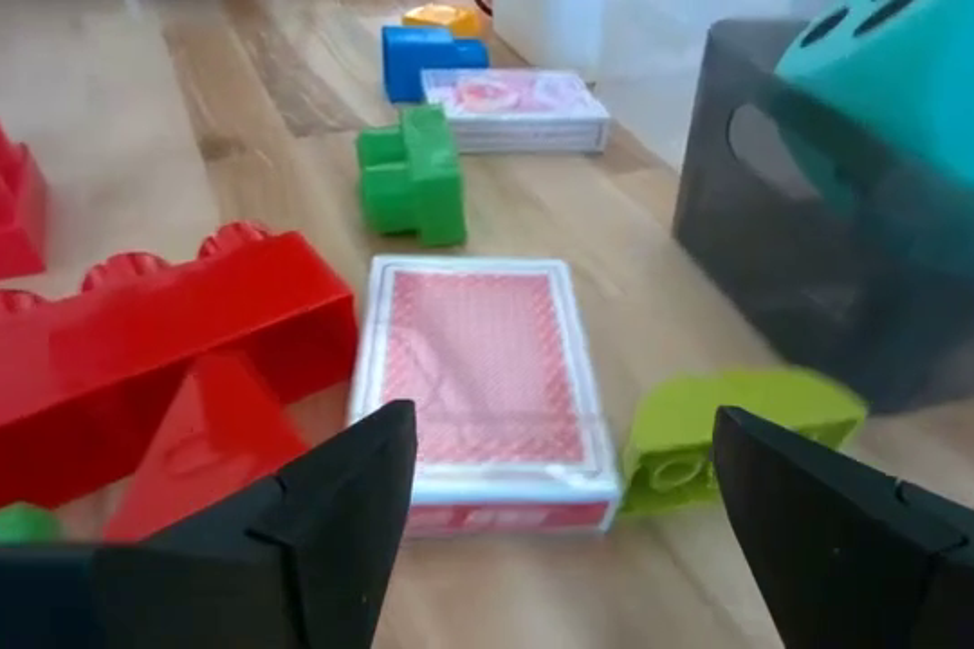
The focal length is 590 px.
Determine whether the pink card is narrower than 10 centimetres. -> yes
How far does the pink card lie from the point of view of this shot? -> 16.4 centimetres
